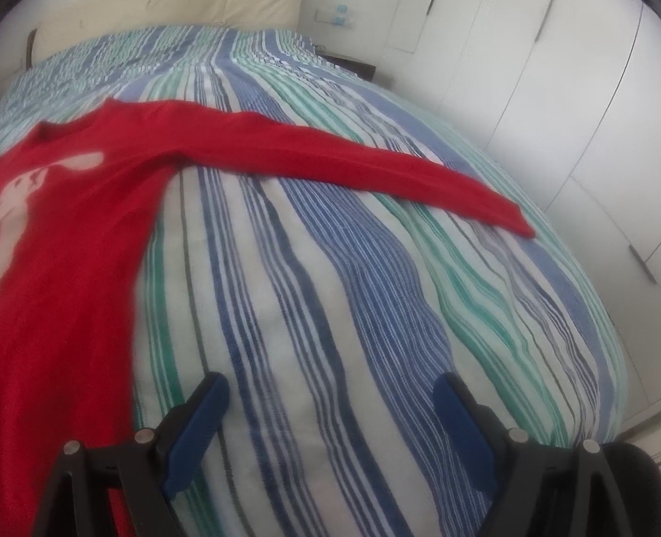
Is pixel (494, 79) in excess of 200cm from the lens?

no

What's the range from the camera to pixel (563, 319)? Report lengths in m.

around 0.177m

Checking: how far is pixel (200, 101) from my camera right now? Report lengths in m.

around 0.301m

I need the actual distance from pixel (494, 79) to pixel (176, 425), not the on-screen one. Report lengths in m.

around 1.405m

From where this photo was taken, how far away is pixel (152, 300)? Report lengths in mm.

around 115mm

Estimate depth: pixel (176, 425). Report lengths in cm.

around 6.6cm

